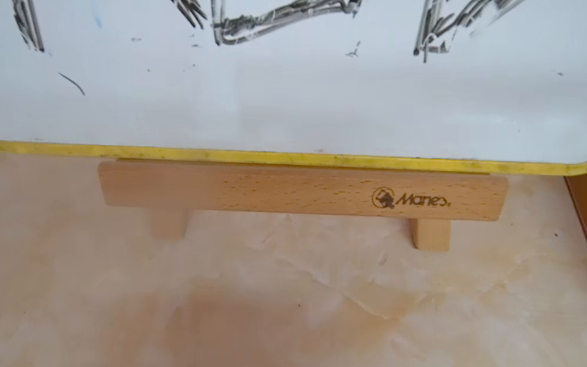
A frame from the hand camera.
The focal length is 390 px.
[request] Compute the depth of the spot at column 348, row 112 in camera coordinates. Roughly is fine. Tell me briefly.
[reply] Approximately 20 cm.
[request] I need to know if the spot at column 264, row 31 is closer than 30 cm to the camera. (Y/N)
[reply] Y
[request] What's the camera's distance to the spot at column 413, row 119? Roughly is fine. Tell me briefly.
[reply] Estimated at 20 cm.
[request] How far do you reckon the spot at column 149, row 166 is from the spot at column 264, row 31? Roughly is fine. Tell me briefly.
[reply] approx 8 cm
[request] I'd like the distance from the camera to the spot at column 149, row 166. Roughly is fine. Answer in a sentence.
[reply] The spot at column 149, row 166 sits about 19 cm away.
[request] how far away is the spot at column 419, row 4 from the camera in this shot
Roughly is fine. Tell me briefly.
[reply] Close to 18 cm.
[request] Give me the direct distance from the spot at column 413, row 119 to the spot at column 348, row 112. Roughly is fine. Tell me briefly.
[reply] roughly 3 cm
